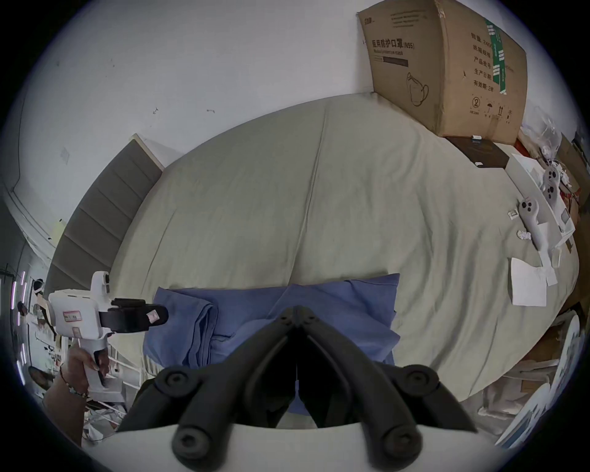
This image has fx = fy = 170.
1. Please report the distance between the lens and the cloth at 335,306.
0.21 m
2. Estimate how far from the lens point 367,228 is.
0.27 m
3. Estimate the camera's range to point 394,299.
0.20 m
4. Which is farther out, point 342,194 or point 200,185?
point 200,185
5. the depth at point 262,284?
0.28 m
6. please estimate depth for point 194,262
0.35 m
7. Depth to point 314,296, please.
0.23 m
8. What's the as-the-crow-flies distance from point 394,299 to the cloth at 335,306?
0.08 m
